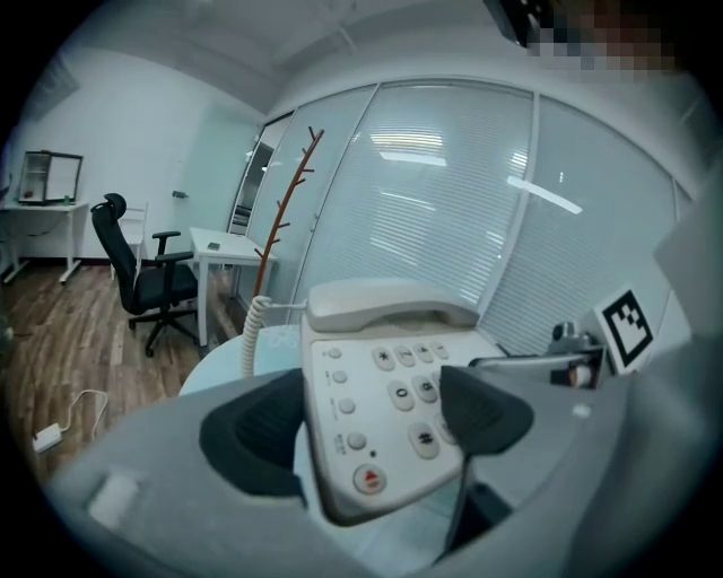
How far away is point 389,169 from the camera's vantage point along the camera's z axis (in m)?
0.832

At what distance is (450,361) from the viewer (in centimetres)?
10.1

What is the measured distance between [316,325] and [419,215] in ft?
2.685

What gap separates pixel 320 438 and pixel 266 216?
1785mm

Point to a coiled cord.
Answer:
(254, 334)

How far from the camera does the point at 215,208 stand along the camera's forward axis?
5.667 ft

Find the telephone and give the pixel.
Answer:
(384, 384)

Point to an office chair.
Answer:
(141,277)

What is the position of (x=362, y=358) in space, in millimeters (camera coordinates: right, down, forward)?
(-2, 42, 96)

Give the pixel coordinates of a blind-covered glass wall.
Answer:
(452, 192)

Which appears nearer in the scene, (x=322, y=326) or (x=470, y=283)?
(x=322, y=326)

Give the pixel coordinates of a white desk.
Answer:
(220,244)

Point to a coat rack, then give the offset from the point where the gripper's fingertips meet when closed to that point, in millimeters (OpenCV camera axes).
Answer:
(280,212), offset (-511, -495, 792)

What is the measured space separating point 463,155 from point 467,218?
34.6 centimetres

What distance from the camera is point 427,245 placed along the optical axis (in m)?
0.755

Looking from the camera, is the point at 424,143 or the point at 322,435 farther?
the point at 424,143

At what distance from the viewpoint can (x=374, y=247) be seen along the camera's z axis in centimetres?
88.4

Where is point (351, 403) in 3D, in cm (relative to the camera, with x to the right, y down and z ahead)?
(-0.7, 5.9, 7.6)

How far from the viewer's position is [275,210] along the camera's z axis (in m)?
1.328

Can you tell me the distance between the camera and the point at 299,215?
116.9 cm

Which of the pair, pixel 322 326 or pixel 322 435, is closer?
pixel 322 435

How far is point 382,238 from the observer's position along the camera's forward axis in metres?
0.863

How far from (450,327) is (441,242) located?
2.322 ft
